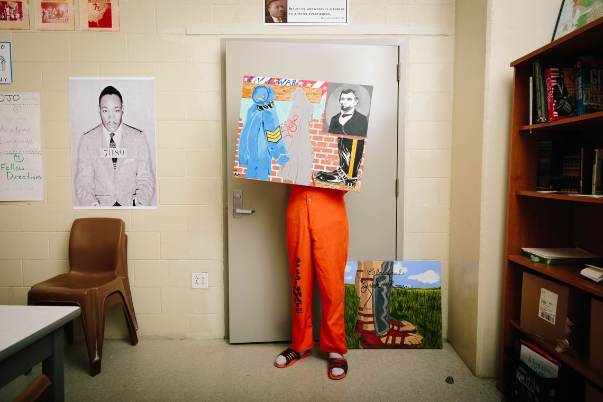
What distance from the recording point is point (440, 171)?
7.38 ft

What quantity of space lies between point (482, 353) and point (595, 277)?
80 cm

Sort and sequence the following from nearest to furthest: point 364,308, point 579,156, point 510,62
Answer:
point 579,156 < point 510,62 < point 364,308

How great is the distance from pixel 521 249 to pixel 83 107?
281cm

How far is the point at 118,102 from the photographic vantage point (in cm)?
221

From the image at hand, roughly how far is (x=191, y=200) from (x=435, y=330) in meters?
1.86

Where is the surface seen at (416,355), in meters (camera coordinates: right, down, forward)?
(0.74, 0.99, 2.10)

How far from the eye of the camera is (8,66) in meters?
2.20

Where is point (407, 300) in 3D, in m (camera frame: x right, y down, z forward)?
(0.70, 0.66, 2.18)

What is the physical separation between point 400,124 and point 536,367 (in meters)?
1.52

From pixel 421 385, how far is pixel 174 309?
165cm

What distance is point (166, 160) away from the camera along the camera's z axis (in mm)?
2246

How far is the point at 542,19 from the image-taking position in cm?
174

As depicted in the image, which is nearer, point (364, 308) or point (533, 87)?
point (533, 87)

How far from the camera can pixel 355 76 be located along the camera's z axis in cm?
214

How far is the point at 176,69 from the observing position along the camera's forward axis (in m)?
2.21

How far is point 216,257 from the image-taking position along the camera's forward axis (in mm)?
2289

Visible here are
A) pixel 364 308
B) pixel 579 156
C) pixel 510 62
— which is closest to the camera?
pixel 579 156

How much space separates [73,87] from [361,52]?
1.93 m

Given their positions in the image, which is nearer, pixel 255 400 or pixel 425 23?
pixel 255 400

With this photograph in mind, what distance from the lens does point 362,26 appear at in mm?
2188

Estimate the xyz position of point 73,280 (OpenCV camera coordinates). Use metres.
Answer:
(-1.44, 0.50, 2.07)

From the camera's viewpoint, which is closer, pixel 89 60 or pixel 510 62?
pixel 510 62
